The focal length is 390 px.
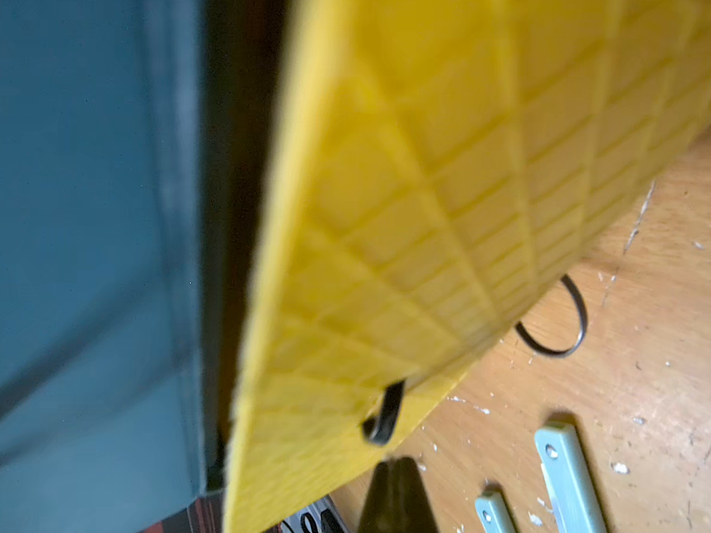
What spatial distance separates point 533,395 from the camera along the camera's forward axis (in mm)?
195

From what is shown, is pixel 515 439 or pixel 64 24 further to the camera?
pixel 515 439

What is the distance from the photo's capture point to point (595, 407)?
0.167 metres

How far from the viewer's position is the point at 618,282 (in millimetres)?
149

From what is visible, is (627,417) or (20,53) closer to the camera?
(20,53)

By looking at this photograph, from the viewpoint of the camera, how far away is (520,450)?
0.210m

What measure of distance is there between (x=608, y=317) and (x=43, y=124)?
0.585 feet

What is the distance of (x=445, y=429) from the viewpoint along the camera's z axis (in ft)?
0.866

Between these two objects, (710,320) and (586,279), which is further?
(586,279)

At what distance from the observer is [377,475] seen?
0.280 ft

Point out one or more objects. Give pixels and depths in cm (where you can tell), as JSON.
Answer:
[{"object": "yellow drawer", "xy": [455, 181]}, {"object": "fruit knives", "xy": [578, 516], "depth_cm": 17.6}]

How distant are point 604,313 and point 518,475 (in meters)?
0.107

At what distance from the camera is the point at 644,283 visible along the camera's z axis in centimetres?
14.0

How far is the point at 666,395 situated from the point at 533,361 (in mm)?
57

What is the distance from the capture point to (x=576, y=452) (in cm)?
17.4

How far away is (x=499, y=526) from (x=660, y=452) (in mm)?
110

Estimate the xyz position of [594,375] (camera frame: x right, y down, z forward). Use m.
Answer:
(0.103, 0.044, 0.165)

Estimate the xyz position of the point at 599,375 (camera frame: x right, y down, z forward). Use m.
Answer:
(0.105, 0.043, 0.163)
